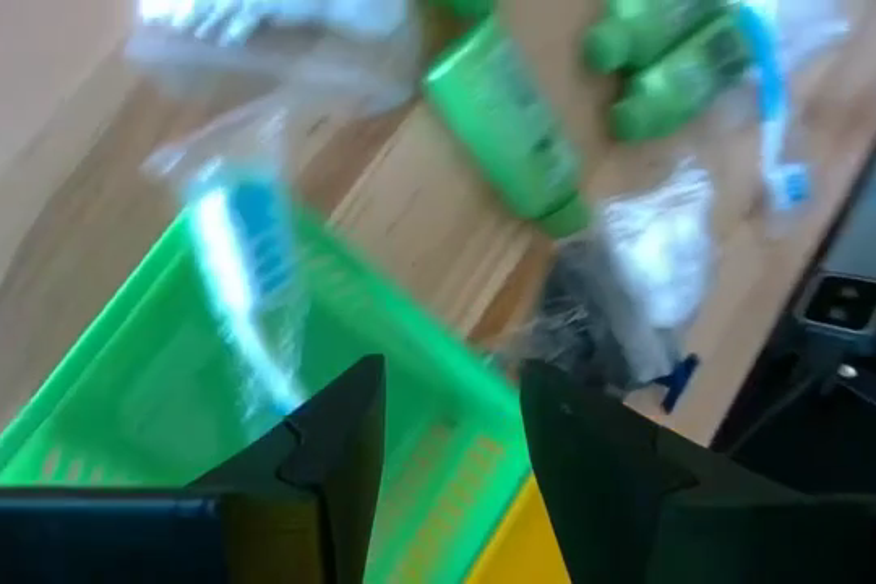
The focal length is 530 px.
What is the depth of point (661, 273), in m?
0.265
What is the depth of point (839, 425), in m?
0.345
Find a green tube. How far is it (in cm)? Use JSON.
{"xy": [649, 38], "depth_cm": 24.4}
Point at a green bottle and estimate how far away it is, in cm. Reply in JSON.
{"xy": [487, 99], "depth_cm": 20.6}
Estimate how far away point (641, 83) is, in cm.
25.3
